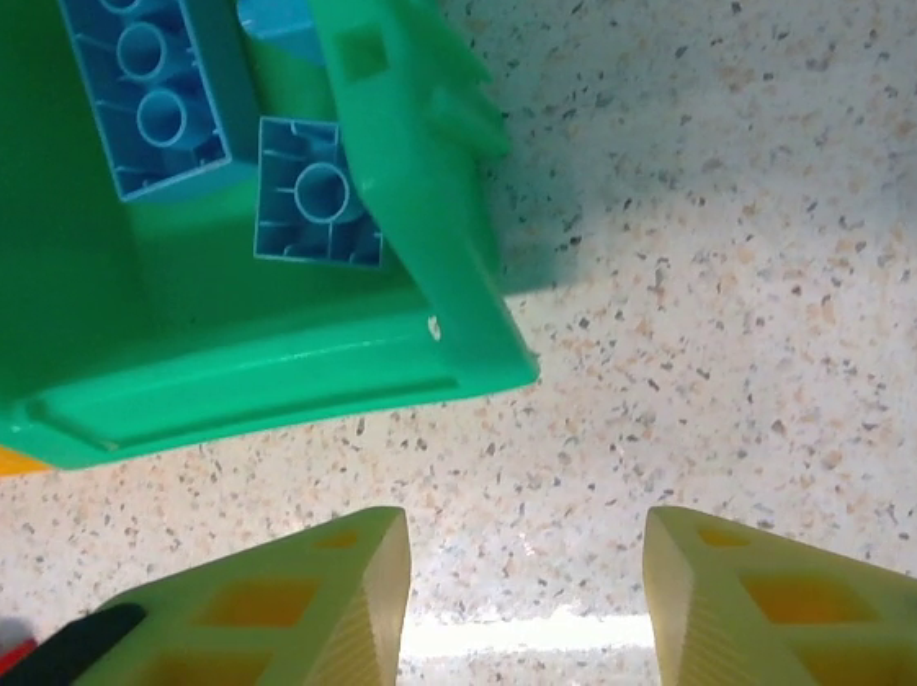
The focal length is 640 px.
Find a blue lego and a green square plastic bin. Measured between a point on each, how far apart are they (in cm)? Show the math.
Blue lego: at (311, 219), depth ≈ 14.2 cm
Green square plastic bin: at (144, 335), depth ≈ 17.1 cm
Difference across the image ≈ 6.1 cm
Depth difference = 17.1 − 14.2 = 2.9 cm
Total distance = √(difference across the image² + depth difference²) = √(6.1² + 2.9²) = 6.8 cm
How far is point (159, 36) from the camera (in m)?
0.145
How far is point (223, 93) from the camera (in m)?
0.146
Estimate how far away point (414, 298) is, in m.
0.128
